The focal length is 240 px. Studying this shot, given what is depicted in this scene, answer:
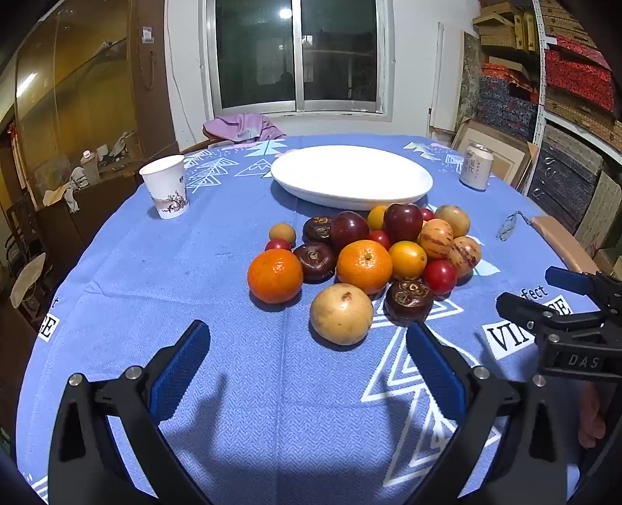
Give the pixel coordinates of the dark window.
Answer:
(297, 54)

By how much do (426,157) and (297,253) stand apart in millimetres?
496

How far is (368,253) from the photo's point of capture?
0.189 m

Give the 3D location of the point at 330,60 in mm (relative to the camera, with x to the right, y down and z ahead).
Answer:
(145, -1249, 1139)

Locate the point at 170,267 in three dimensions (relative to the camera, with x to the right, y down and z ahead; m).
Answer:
(-0.153, 0.013, 0.235)

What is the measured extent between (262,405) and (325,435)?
0.045 metres

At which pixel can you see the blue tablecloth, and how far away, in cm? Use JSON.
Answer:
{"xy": [241, 389], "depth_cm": 14.1}

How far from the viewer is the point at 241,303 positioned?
20.0cm

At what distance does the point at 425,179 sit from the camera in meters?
0.337

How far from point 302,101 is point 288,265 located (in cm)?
149.4

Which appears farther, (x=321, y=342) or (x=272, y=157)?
(x=272, y=157)

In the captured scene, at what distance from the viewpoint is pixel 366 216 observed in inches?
11.79

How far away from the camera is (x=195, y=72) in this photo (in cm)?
98.6

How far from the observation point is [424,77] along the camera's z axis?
1.092 metres

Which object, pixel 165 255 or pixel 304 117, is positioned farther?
pixel 304 117

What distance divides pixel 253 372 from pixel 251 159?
0.472 metres

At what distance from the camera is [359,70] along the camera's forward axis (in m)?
1.193

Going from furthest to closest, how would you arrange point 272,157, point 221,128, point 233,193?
point 221,128 > point 272,157 > point 233,193

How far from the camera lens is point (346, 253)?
7.68 inches
